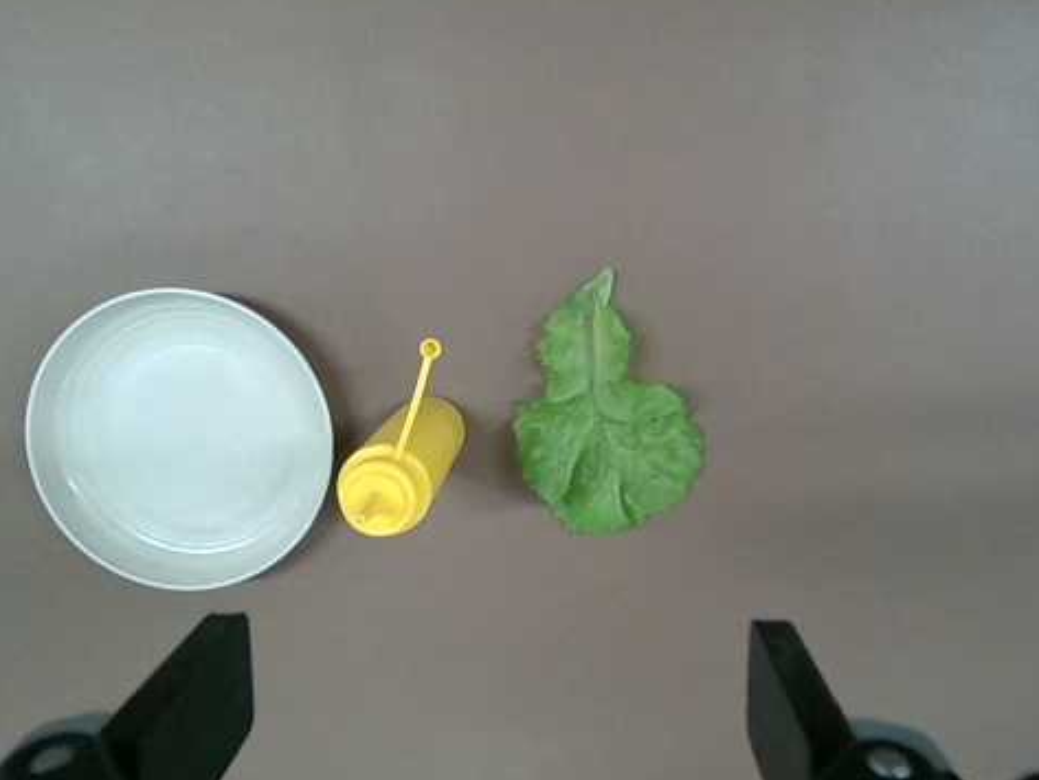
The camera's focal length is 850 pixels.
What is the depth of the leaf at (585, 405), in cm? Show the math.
True size ≈ 13.8 cm
Opposite edges: (544, 333), (649, 516)
Size in pixels = √((649 - 544)² + (516 - 333)²) = 211 px
Distance = focal length · true size / size in pixels = 850 · 13.8 / 211 = 55.6 cm
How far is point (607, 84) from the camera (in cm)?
53.6
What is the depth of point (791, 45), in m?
0.532
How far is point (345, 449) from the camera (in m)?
0.564
